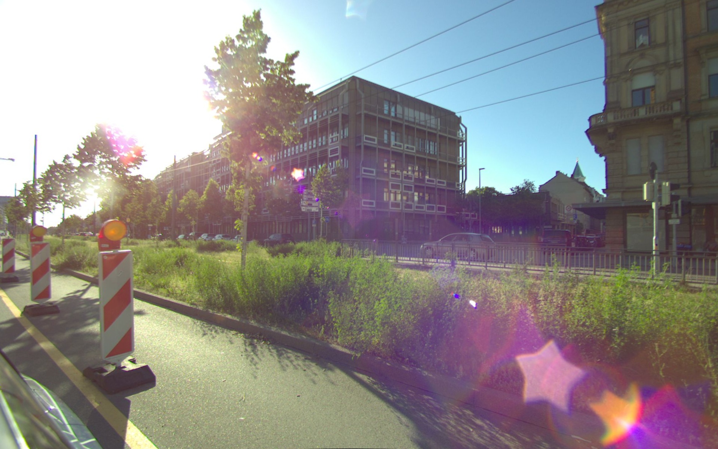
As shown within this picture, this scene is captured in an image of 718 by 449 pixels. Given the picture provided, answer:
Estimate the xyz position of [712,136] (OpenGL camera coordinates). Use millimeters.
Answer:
(20604, 4841, -21373)

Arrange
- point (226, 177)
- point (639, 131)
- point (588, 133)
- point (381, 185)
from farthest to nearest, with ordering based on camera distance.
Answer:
point (226, 177)
point (381, 185)
point (588, 133)
point (639, 131)

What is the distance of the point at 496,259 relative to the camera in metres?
16.7

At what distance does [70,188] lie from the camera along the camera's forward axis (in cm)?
2166

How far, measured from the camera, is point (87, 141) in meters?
14.1

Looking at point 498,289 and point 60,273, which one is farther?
point 60,273

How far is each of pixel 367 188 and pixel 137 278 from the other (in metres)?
39.7

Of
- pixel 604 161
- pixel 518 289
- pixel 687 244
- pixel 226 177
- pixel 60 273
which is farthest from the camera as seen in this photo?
pixel 226 177

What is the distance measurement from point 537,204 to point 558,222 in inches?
929

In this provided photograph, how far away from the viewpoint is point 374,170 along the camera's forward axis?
48.5m

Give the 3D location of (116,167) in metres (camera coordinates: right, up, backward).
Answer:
(-9.43, 2.16, -14.81)

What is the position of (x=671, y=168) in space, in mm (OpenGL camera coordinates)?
(19069, 3156, -22388)

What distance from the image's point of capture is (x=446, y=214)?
57979 millimetres

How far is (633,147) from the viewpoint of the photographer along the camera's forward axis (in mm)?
23904

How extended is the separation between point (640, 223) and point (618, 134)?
5.70m

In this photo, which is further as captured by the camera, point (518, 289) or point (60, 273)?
point (60, 273)

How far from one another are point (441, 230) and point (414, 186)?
9.78m

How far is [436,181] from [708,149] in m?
36.1

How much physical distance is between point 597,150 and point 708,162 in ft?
22.7

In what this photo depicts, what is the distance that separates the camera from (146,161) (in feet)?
50.8

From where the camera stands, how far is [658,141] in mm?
23060

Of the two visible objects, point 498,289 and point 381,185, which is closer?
point 498,289

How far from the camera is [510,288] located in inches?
371
